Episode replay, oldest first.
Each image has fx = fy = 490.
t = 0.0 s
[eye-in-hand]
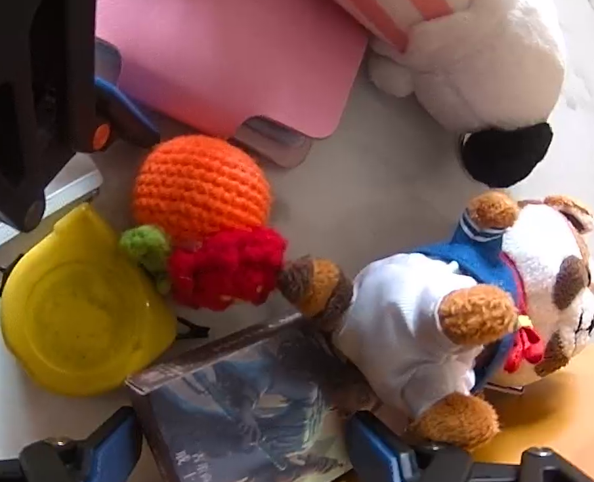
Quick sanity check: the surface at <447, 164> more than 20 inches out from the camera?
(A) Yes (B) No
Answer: (B) No
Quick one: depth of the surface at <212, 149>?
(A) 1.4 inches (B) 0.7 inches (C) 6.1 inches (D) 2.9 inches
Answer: (C) 6.1 inches
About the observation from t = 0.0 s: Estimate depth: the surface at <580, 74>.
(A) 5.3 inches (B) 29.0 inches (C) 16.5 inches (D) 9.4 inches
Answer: (D) 9.4 inches
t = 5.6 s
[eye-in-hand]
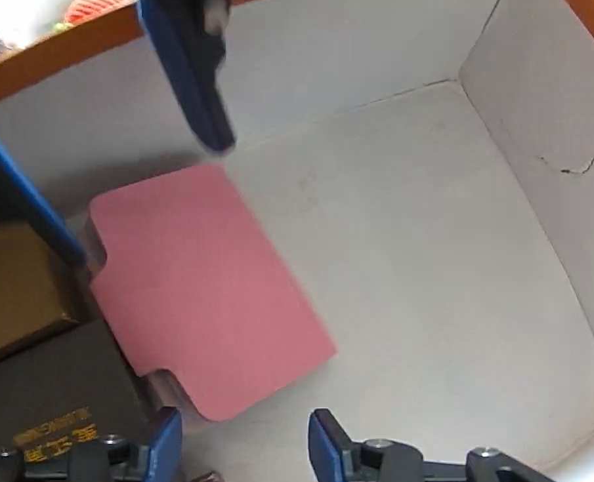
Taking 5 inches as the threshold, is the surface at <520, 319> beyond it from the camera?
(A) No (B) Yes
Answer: (B) Yes
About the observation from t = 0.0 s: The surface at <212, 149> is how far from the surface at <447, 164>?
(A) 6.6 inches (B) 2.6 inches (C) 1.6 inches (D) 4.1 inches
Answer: (D) 4.1 inches
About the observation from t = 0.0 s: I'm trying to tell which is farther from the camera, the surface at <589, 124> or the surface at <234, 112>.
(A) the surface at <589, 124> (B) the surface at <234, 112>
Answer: (A) the surface at <589, 124>
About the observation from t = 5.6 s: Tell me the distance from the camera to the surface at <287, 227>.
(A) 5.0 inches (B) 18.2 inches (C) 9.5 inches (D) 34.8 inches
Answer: (C) 9.5 inches
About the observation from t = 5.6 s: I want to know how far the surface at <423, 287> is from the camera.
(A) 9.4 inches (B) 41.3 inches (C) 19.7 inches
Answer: (A) 9.4 inches
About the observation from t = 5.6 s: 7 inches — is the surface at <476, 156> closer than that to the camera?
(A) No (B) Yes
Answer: (A) No
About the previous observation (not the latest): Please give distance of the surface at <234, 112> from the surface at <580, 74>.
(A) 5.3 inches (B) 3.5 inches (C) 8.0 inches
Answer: (C) 8.0 inches
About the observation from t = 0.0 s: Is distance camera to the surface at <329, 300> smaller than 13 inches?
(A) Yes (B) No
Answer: (A) Yes
